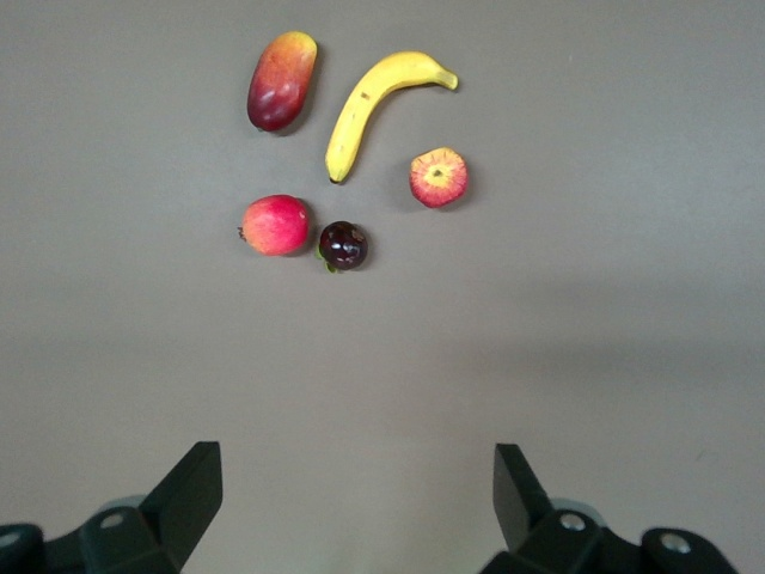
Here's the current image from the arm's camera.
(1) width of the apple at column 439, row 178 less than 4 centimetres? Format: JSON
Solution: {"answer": false}
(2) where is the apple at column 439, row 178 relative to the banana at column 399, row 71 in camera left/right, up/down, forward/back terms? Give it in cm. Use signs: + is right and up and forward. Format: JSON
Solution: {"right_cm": 4.3, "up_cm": -13.1, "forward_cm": -2.1}
